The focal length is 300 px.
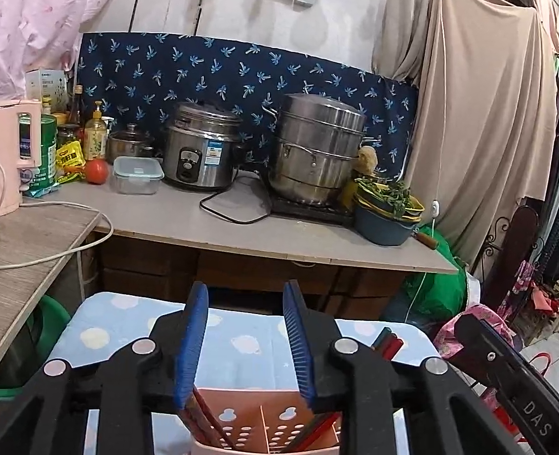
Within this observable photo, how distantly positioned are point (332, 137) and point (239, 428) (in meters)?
0.777

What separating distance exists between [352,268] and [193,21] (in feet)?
3.719

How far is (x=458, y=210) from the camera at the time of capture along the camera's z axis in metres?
1.318

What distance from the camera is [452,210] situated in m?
1.336

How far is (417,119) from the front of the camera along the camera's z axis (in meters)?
1.147

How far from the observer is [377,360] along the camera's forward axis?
7.6 cm

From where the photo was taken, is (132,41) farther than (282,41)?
No

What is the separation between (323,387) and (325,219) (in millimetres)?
898

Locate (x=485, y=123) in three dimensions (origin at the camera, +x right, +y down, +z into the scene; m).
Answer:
(0.955, -0.446, 1.094)

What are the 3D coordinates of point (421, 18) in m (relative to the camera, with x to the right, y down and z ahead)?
(0.656, -0.884, 0.990)

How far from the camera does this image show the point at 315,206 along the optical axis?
3.123 feet

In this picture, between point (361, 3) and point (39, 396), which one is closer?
point (39, 396)

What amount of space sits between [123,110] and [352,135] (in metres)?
0.885

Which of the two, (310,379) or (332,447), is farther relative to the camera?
(332,447)

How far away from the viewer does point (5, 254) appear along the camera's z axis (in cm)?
36.5

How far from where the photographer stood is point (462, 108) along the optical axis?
1.077 meters

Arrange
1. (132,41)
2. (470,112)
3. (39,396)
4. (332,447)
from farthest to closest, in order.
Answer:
(470,112) → (132,41) → (332,447) → (39,396)

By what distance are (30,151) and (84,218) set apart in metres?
0.213

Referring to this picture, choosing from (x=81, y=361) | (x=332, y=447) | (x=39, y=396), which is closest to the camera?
(x=39, y=396)

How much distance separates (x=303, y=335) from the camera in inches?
3.60

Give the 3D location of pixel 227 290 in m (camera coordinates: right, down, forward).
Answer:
(-0.152, 0.188, 0.881)

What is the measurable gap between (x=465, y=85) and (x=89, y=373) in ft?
4.784

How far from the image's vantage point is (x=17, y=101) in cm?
41.3
